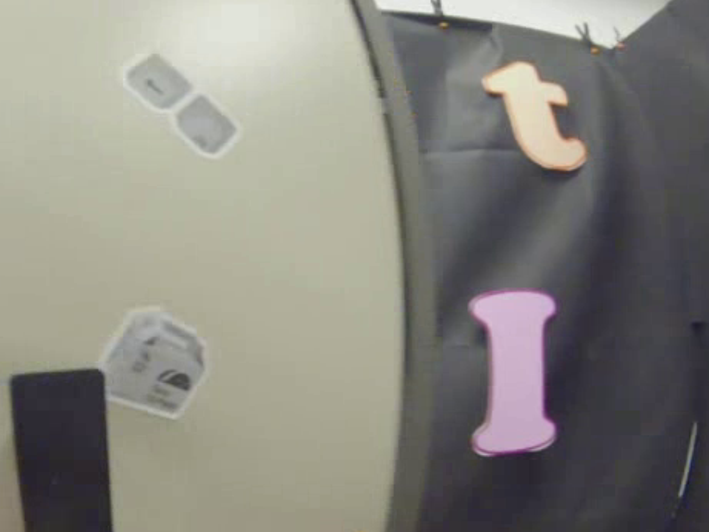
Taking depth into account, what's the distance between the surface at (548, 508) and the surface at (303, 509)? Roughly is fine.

71 centimetres

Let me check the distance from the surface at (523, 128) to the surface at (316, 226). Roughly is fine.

76 centimetres

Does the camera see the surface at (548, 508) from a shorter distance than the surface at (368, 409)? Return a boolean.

false

